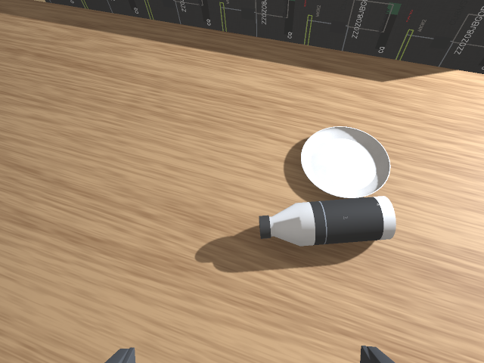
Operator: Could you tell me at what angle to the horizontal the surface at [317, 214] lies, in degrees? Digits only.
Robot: 1
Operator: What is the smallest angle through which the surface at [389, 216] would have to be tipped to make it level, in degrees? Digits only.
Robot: 21
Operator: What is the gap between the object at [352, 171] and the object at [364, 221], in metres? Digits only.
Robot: 0.013
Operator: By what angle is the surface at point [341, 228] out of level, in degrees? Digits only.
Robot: 43
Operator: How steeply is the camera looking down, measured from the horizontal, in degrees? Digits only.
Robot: 59
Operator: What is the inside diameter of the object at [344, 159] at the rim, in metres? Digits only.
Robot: 0.131
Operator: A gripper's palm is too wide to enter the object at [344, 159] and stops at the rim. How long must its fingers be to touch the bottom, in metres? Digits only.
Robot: 0.010
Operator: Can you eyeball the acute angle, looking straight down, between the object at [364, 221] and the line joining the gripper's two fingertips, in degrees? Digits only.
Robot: 3
